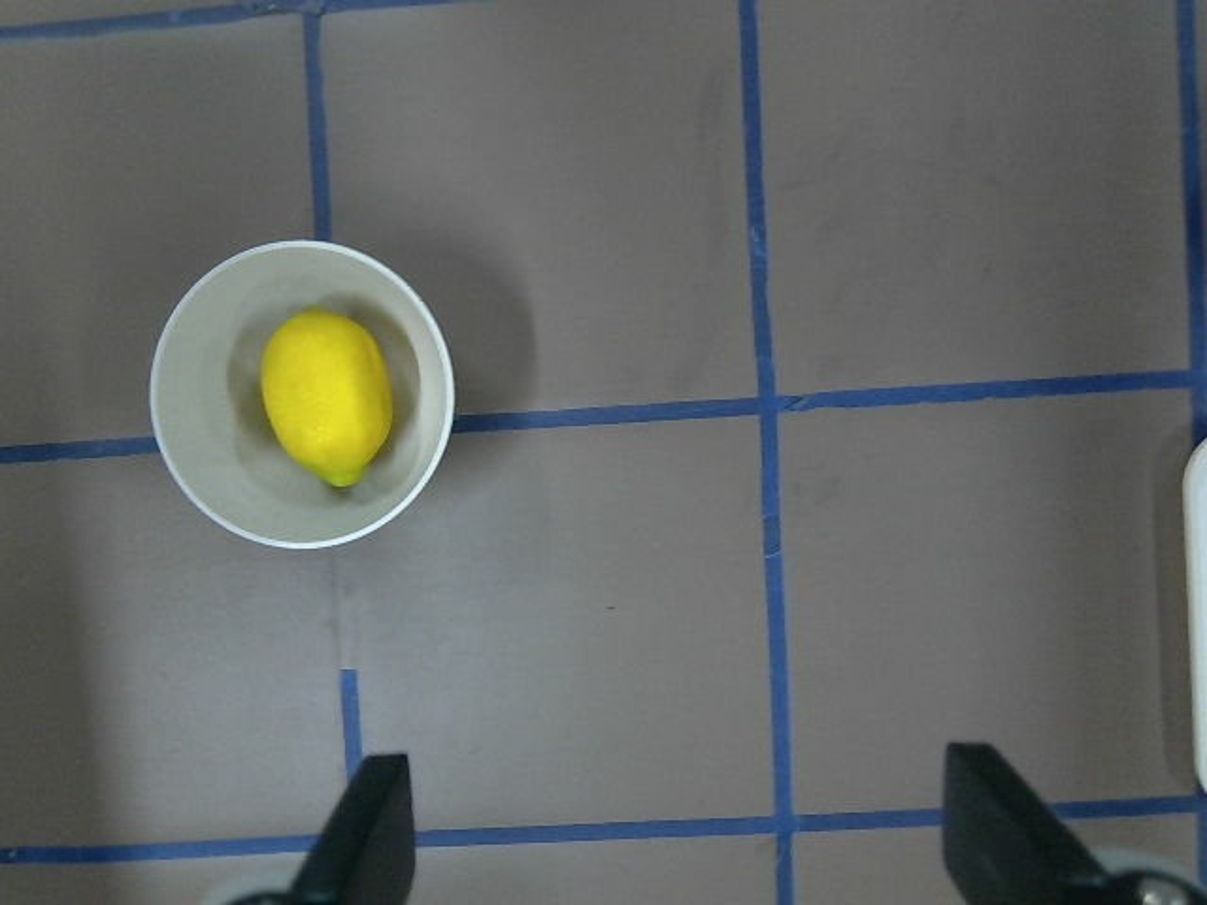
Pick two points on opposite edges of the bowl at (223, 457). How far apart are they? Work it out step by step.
True size ≈ 15.3 cm
Opposite edges: (301, 242), (301, 547)
Size in pixels = 547 - 242 = 305 px
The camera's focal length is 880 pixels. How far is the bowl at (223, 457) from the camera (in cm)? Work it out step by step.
Distance from the camera = focal length · true size / size in pixels = 880 · 15.3 / 305 = 44.1 cm
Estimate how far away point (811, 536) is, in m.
0.495
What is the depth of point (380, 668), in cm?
50.8
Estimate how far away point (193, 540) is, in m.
0.510
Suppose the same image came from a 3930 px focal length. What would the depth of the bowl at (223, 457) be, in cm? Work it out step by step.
Distance from the camera = focal length · true size / size in pixels = 3930 · 15.3 / 305 = 197.1 cm
